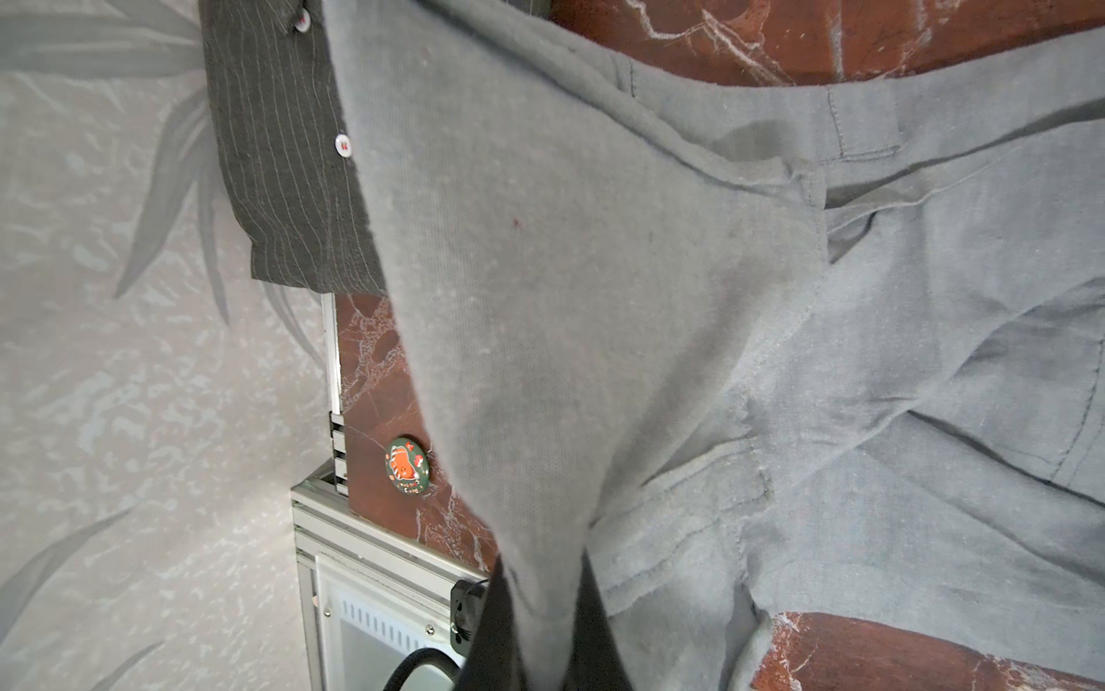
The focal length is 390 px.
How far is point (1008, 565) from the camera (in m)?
0.180
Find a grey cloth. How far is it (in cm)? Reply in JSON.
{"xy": [803, 380], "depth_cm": 19.6}
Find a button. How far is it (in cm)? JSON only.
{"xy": [408, 466], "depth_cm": 34.4}
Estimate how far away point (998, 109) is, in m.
0.162
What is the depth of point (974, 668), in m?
0.210
